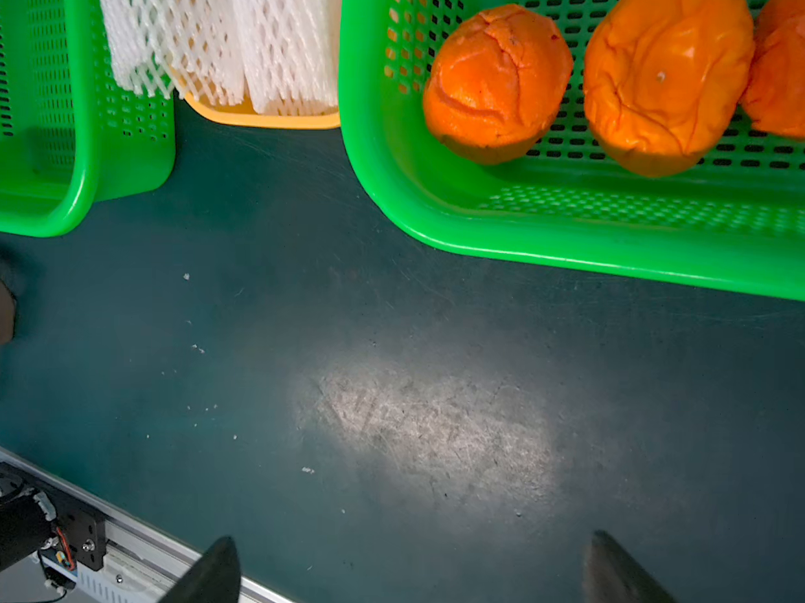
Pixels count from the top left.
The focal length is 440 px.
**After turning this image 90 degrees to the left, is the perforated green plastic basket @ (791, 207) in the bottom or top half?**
Top

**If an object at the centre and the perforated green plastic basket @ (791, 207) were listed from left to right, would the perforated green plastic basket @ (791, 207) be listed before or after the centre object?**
After

